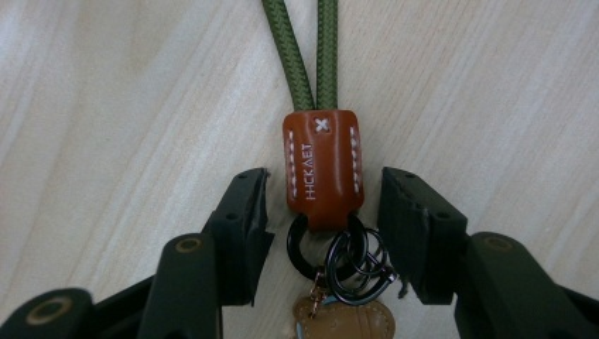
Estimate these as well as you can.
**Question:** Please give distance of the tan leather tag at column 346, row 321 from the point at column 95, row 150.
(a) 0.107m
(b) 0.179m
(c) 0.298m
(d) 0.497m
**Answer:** a

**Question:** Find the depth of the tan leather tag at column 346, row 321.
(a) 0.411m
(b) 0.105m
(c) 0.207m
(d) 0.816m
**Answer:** b

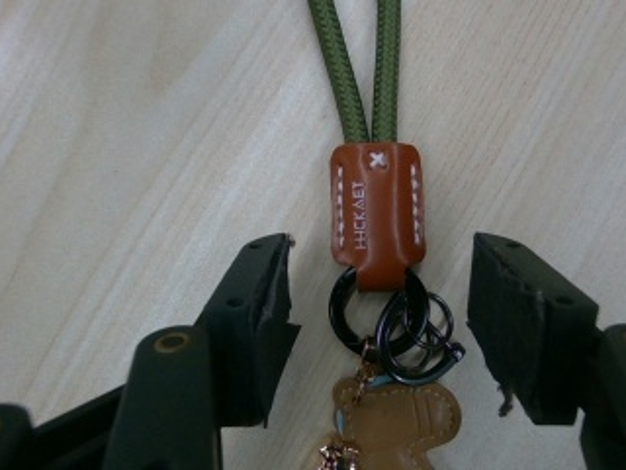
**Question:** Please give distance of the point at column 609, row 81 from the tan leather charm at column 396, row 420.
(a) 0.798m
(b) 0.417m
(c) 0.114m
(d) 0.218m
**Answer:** c

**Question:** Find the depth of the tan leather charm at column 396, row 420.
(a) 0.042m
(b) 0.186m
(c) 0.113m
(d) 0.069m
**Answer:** c

